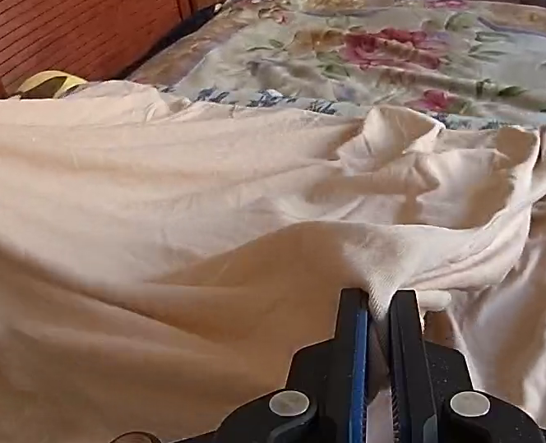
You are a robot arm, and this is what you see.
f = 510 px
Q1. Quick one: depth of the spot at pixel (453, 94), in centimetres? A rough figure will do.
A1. Estimated at 92 cm.

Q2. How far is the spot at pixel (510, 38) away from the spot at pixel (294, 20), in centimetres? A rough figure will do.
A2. Approximately 59 cm.

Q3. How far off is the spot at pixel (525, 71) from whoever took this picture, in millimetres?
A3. It's roughly 952 mm from the lens.

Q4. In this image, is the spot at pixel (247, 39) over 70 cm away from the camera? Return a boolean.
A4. true

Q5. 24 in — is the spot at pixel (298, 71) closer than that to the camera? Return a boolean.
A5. false

